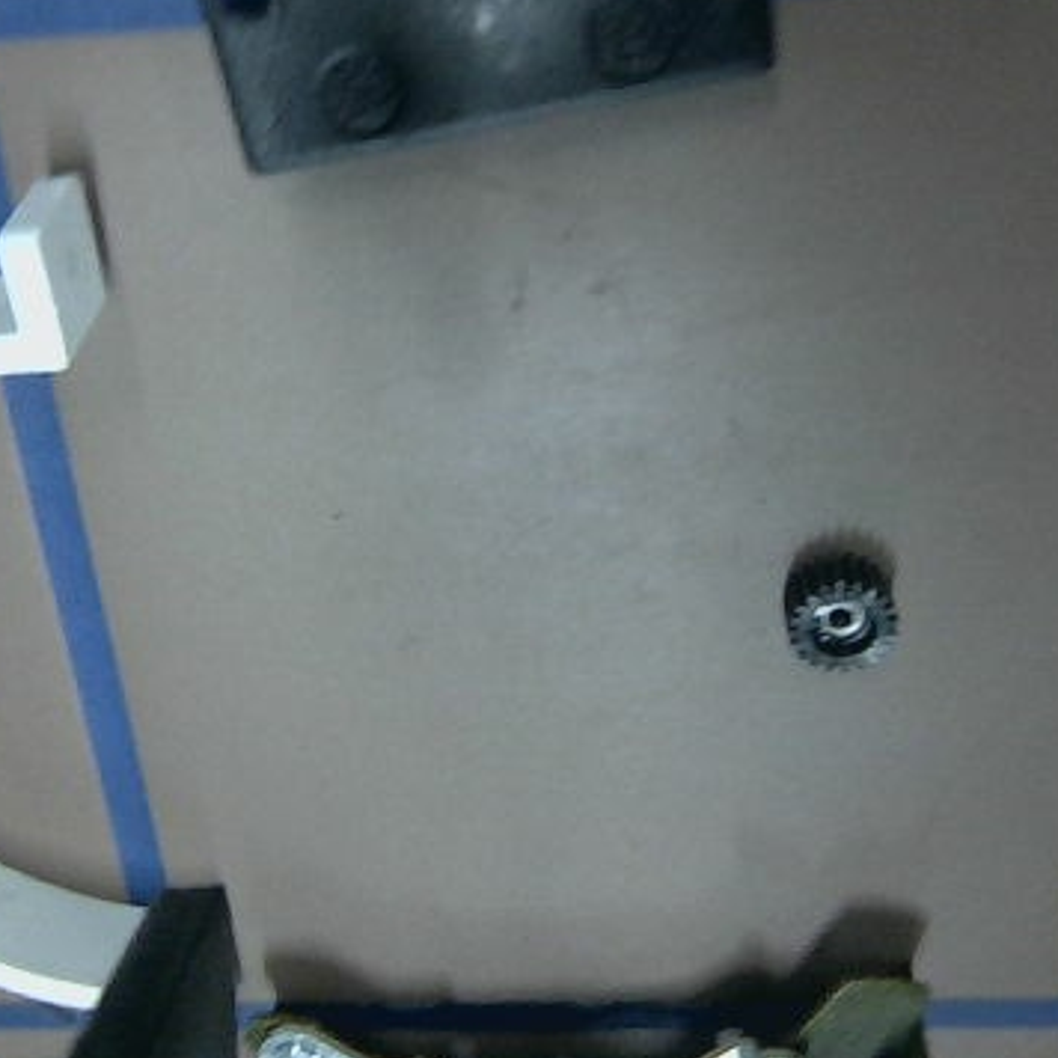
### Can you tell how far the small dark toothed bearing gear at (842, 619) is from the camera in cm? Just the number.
26.9

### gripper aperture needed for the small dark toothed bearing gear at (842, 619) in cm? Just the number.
2.1

